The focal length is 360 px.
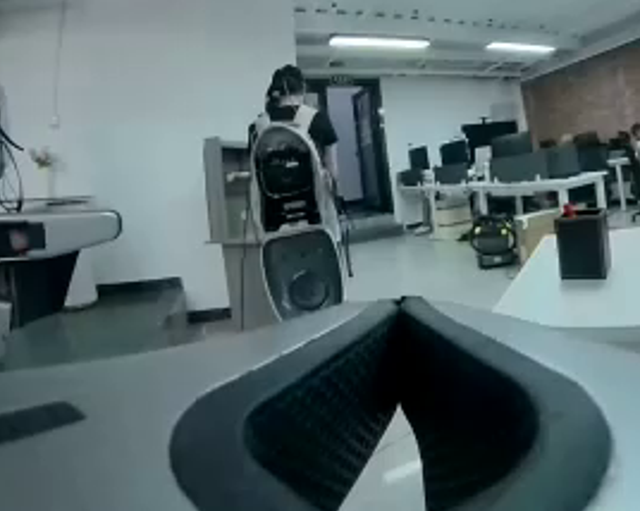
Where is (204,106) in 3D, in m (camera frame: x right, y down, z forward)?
(-0.953, -1.110, 2.693)

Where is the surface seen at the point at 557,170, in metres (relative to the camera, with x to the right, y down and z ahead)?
(1.961, -0.595, 2.555)

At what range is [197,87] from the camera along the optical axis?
8.702 ft

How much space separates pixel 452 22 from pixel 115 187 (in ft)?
13.604

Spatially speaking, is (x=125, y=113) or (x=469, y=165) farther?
(x=469, y=165)

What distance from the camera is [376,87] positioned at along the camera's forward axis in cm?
489.5

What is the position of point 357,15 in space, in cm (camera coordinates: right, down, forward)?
(33.3, -265.0, 343.7)

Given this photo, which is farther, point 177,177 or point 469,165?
point 469,165

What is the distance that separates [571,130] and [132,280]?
19.776ft

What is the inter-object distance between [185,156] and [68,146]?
3.037 ft

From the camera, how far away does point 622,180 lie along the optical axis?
3803mm

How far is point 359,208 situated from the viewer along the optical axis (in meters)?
5.562

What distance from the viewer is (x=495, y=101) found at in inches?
195.23

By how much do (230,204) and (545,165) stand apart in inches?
96.12

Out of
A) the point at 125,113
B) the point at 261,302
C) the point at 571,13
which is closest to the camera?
the point at 261,302

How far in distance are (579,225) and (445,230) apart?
430.0cm

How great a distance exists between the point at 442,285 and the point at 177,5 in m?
3.242

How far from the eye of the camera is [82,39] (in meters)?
2.385

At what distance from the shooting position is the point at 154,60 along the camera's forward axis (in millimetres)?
2542

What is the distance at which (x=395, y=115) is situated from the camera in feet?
16.058

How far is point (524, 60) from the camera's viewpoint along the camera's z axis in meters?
4.309

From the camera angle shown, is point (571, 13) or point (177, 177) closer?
point (177, 177)

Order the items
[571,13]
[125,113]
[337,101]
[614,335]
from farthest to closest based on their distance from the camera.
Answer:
[337,101], [571,13], [125,113], [614,335]
